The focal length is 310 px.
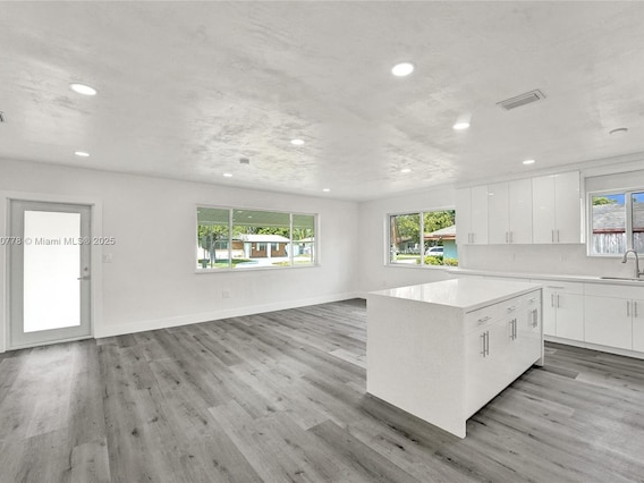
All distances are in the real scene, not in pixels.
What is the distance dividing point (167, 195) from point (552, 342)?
6381 mm

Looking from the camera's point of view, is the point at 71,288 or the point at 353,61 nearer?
the point at 353,61

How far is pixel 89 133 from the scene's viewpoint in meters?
3.26

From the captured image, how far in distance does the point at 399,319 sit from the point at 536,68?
2007 millimetres

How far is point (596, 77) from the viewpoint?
6.79ft

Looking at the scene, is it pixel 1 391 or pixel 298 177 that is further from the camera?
pixel 298 177

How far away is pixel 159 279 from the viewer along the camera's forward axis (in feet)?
17.3

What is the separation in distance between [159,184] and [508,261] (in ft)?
20.0

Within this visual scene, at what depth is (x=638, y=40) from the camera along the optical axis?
1.68 metres

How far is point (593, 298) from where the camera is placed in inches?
152

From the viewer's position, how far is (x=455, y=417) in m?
2.18

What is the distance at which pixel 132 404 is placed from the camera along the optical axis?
277 centimetres

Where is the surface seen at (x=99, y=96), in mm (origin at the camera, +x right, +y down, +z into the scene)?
(-1730, -1127, 2467)

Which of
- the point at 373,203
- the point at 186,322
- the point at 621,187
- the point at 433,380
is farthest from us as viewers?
the point at 373,203

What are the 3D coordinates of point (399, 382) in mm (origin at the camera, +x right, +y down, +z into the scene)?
(647, 1169, 2540)

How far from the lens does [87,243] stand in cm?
479

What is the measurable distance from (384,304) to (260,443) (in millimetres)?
1391

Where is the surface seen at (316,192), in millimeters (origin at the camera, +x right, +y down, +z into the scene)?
(-100, -1062, 6648)

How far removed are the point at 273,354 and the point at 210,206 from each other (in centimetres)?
319

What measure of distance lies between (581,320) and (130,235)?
665cm

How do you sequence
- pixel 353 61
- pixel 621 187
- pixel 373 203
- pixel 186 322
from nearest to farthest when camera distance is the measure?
pixel 353 61 < pixel 621 187 < pixel 186 322 < pixel 373 203

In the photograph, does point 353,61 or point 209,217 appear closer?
point 353,61

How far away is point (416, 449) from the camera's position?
2056mm
